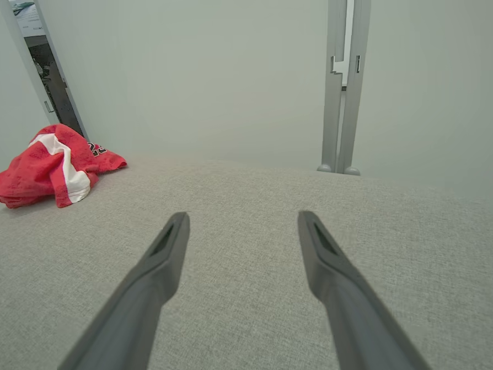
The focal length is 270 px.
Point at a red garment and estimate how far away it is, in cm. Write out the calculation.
Location: (55, 169)
Endpoints: (27, 148), (79, 200)
Span in pixels = √((79 - 27)² + (200 - 148)²) = 74 px
True span ≈ 11.6 cm
Depth = focal length · true span / span in pixels = 270 · 11.6 / 74 = 42.3 cm
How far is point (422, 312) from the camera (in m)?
0.200
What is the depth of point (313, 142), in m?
0.723
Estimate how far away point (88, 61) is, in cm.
94.8
